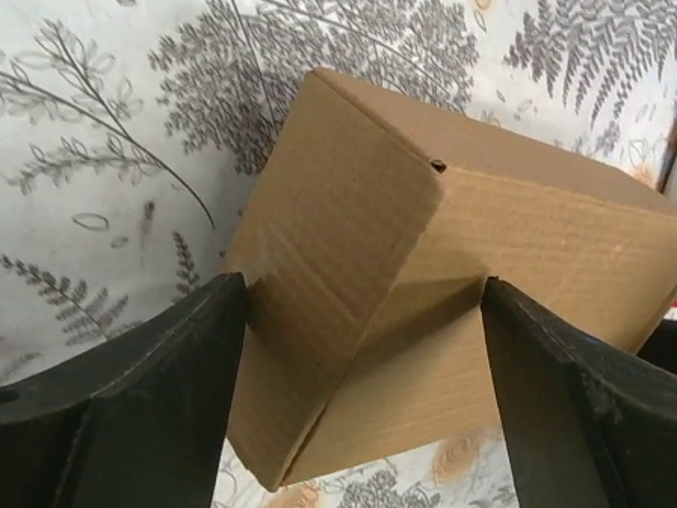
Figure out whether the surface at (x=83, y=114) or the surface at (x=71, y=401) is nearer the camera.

the surface at (x=71, y=401)

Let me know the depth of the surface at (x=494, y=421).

0.205 m

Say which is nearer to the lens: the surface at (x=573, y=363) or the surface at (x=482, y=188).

the surface at (x=573, y=363)

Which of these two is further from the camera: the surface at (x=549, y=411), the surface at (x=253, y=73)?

the surface at (x=253, y=73)

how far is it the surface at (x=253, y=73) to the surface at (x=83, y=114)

0.046 m

